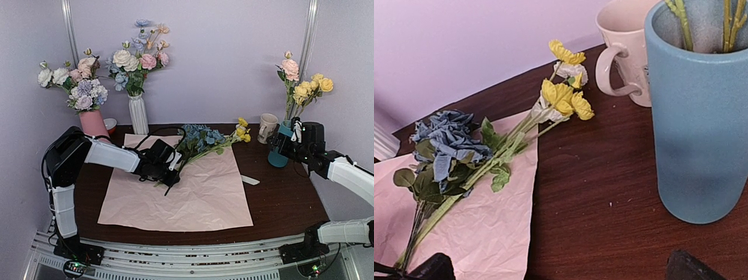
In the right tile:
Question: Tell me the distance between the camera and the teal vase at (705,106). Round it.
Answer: 11 centimetres.

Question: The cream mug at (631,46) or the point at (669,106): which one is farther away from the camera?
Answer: The cream mug at (631,46).

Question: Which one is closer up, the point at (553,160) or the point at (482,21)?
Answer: The point at (553,160).

